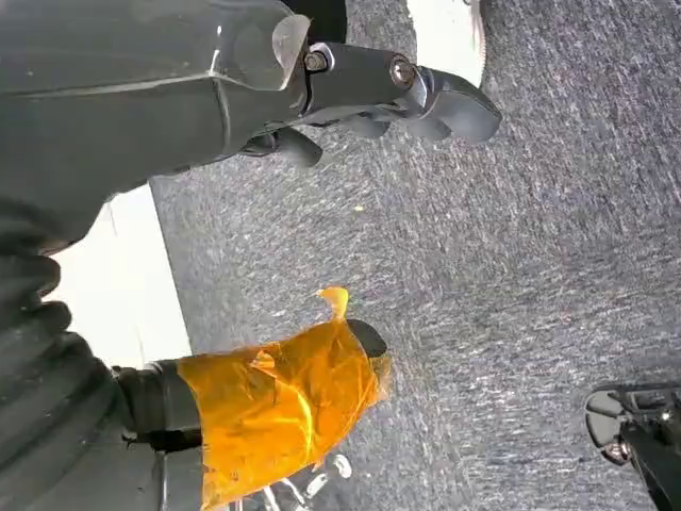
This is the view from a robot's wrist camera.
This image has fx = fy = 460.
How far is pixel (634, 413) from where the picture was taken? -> 51.8 centimetres.
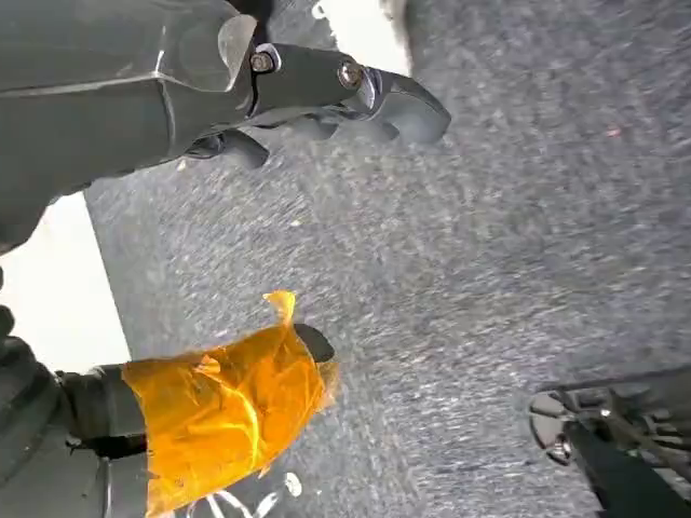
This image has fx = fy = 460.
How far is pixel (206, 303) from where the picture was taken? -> 104.6 centimetres.
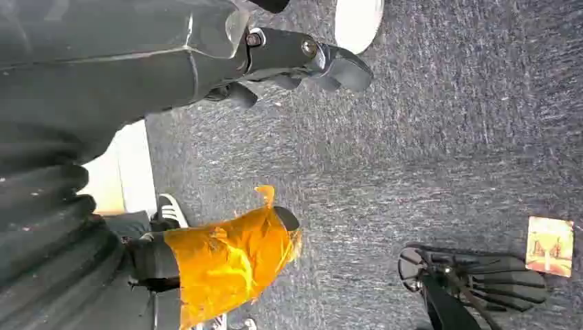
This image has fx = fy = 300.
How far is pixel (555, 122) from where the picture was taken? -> 45.7 centimetres.
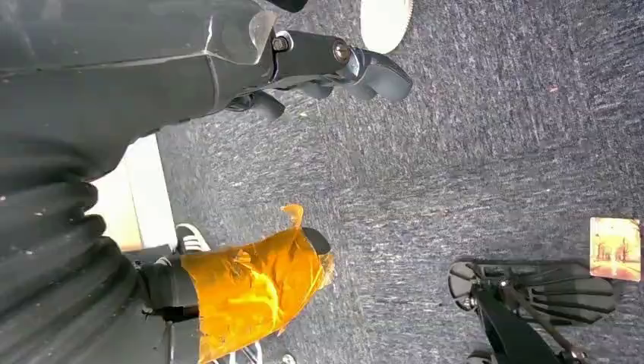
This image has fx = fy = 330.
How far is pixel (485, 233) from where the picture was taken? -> 58.4 centimetres.
